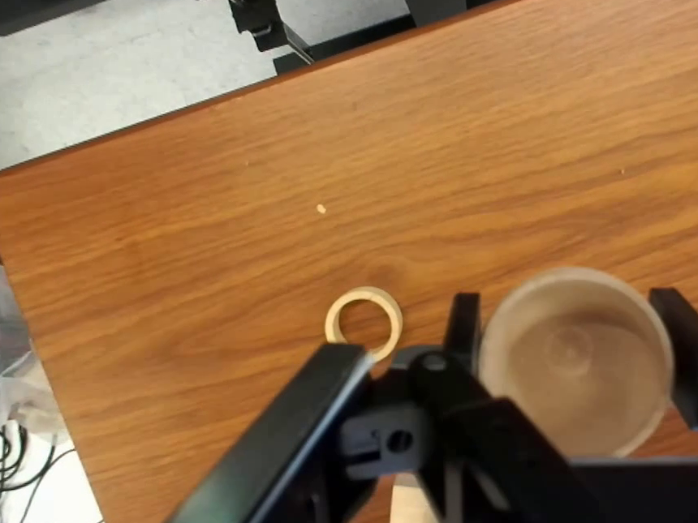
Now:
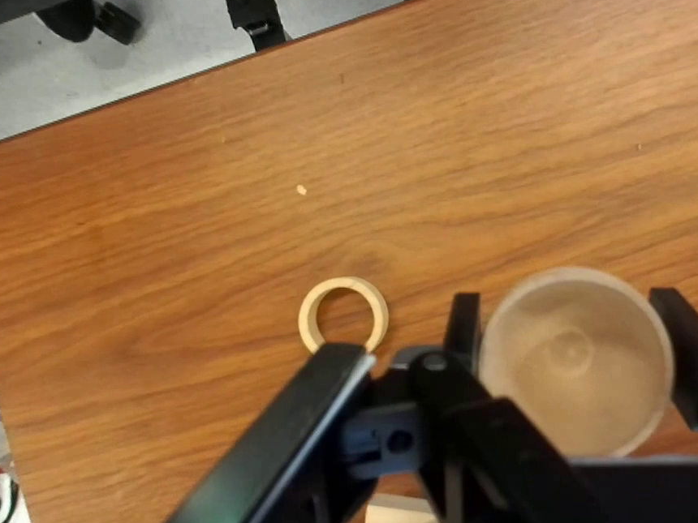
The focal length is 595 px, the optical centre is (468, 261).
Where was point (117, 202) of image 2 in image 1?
[151, 219]
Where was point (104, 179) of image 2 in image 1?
[137, 199]
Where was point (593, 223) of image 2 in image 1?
[581, 239]
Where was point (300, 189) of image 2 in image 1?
[320, 208]
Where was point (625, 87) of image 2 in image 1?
[611, 117]
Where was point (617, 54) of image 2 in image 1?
[605, 87]
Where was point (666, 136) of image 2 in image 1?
[647, 162]
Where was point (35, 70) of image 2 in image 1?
hidden
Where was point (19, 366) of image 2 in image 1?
[72, 366]
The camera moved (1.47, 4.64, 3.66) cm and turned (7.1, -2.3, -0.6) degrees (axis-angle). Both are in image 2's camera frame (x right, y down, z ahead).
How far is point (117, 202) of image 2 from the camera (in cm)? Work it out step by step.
In image 1: (151, 219)
Lens distortion: small
Corrected for the turn = (151, 219) rotated by (-7.1, 2.3, 0.6) degrees = (182, 290)
Parallax in y = 290 - 202 = 88 px
Pixels from centre = 290 - 261 = 29 px
Depth = (focal length * move down - pixels from centre * move ahead) / parallax = (595 * 4.64 - 29 * 3.66) / 88 = (2760.8 - 106.14) / 88 = 2654.66 / 88 = 30.2 cm
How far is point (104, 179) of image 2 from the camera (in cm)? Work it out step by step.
In image 1: (137, 199)
Lens distortion: small
Corrected for the turn = (137, 199) rotated by (-7.1, 2.3, 0.6) degrees = (170, 270)
Parallax in y = 270 - 179 = 91 px
Pixels from centre = 270 - 261 = 9 px
Depth = (focal length * move down - pixels from centre * move ahead) / parallax = (595 * 4.64 - 9 * 3.66) / 91 = (2760.8 - 32.94) / 91 = 2727.86 / 91 = 30.0 cm
